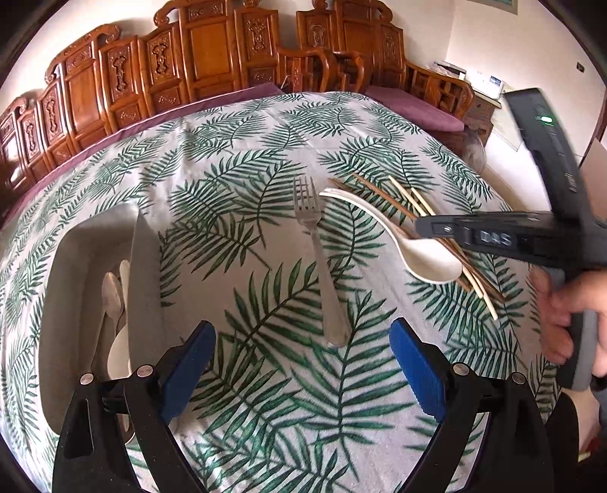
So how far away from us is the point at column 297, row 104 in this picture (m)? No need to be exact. 0.45
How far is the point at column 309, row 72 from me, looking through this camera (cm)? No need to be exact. 64
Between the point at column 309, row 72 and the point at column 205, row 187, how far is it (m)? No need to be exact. 0.71
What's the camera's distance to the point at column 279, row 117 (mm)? 403
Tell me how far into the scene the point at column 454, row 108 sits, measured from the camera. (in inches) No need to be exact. 34
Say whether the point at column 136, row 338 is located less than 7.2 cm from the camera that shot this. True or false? false
